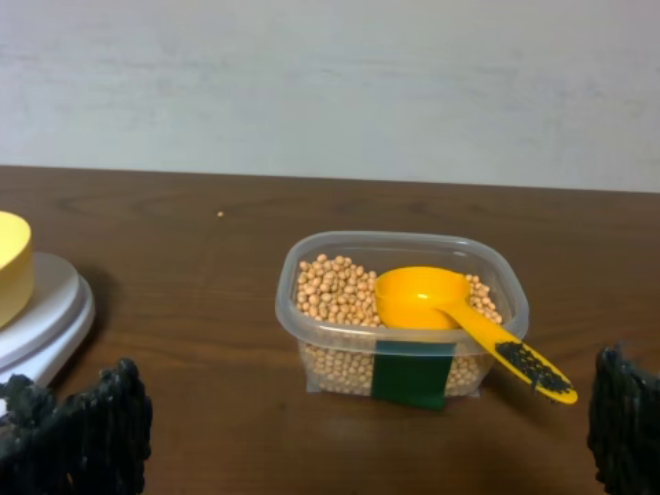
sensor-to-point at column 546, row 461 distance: 257 mm
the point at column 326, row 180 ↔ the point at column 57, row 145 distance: 362 mm
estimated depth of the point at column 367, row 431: 279 mm
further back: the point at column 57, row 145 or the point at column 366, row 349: The point at column 57, row 145
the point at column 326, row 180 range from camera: 610 mm
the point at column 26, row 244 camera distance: 307 mm
